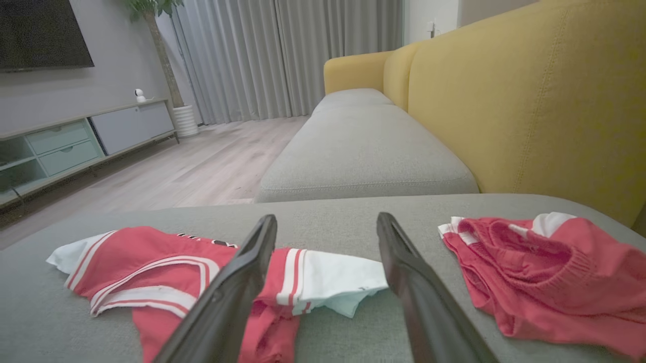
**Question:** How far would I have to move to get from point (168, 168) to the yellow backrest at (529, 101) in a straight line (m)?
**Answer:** 2.30 metres

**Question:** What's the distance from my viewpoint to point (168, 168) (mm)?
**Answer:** 2032 millimetres

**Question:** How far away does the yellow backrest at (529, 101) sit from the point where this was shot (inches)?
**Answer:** 17 inches

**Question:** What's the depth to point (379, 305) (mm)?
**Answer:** 228 millimetres

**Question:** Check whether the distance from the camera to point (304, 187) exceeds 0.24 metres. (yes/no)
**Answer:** Yes

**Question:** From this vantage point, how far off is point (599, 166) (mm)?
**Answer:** 445 millimetres

